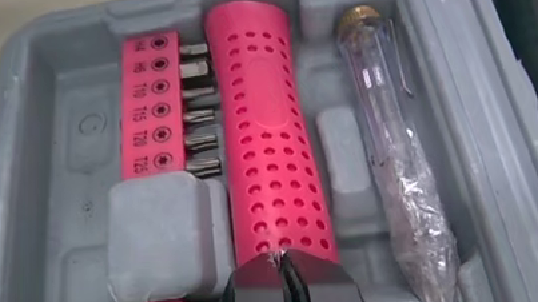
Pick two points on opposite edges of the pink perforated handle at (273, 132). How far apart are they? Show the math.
True size ≈ 2.0 cm
Edge pixels: (224, 139), (305, 128)
Size in pixels = √((305 - 224)² + (139 - 128)²) = 82 px
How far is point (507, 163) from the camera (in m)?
0.12
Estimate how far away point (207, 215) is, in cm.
12.4
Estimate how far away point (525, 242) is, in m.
0.11
